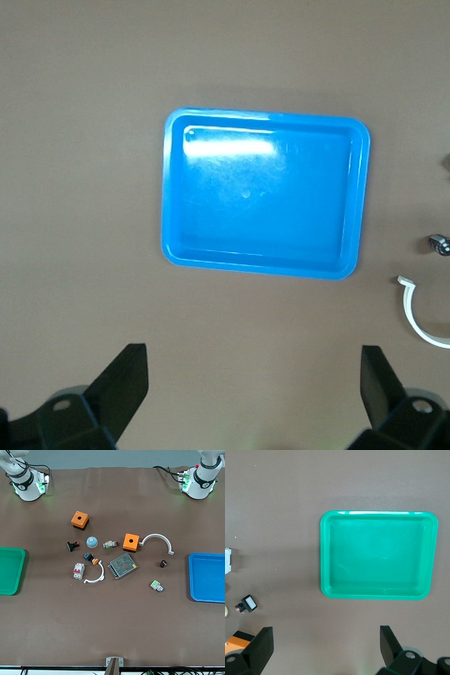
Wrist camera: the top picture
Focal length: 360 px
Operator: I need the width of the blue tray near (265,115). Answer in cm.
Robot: Roughly 33.3 centimeters.
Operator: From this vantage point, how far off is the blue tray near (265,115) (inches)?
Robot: 22.7 inches or so.
